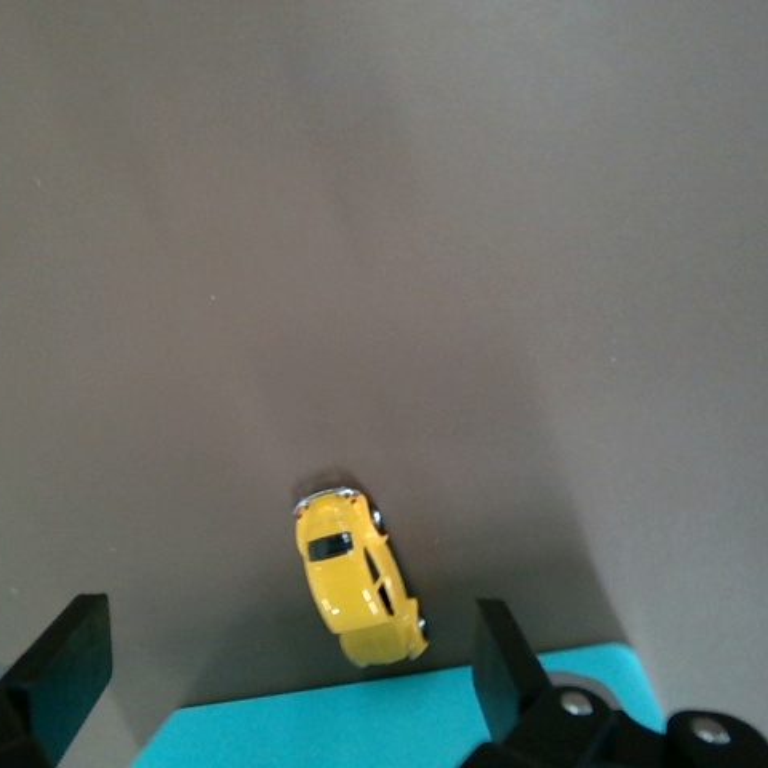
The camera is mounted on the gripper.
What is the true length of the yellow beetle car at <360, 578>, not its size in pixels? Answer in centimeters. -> 10.5 centimeters.
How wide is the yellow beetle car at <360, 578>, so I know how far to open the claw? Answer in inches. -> 1.9 inches.
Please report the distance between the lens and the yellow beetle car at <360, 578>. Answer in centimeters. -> 31.8 centimeters.
